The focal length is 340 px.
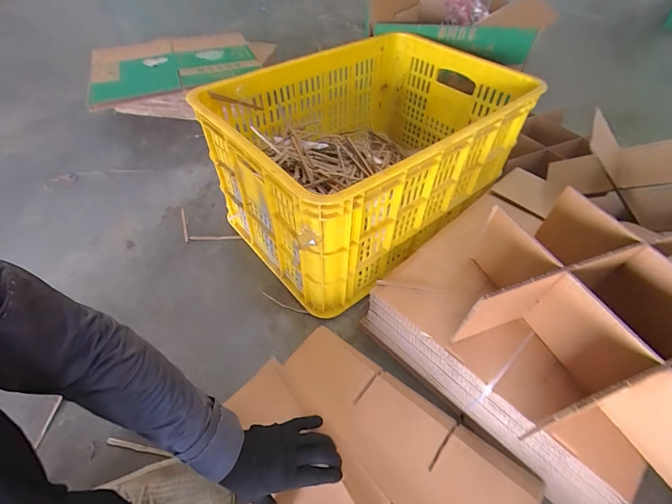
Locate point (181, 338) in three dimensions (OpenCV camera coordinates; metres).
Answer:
(-0.284, 0.159, 0.617)

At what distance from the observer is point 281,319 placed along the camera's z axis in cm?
66.4

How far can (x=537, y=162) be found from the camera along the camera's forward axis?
2.747 ft

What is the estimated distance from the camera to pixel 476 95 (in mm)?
781

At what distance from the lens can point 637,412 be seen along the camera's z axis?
1.274 ft

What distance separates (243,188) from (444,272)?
400mm

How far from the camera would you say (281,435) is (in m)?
0.445

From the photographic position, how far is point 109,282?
0.674 metres

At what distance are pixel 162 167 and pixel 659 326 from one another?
117.5 centimetres

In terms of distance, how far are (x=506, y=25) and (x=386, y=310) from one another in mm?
805

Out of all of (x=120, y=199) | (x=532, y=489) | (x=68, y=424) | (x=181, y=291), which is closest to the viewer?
(x=532, y=489)

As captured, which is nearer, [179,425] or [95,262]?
[179,425]

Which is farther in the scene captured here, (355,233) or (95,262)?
(95,262)

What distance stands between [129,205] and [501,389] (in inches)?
35.99

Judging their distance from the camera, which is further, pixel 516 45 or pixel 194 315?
pixel 516 45

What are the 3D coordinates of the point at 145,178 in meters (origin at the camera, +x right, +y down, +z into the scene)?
(-0.534, -0.206, 0.940)

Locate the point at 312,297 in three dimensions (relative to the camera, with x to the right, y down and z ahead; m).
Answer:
(-0.045, 0.087, 0.643)

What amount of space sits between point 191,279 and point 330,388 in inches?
14.94

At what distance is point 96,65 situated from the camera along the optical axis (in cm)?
102.7

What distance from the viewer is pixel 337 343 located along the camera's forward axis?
58.8 centimetres

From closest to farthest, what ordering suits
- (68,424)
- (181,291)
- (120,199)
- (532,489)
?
(532,489), (68,424), (181,291), (120,199)

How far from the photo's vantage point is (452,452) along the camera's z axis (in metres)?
0.479

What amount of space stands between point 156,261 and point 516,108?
0.793 metres
